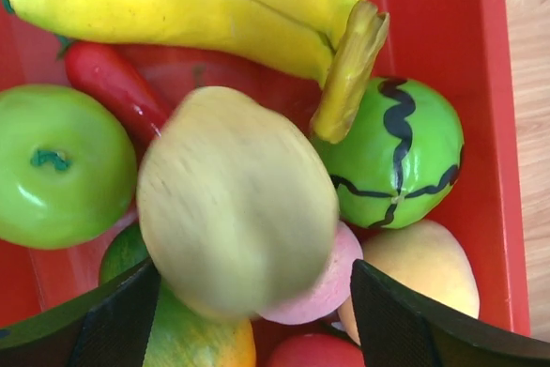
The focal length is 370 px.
Relative to the fingertips, the closer of the pale yellow fruit located at column 237, row 205 and the red tray located at column 449, row 37 is the pale yellow fruit.
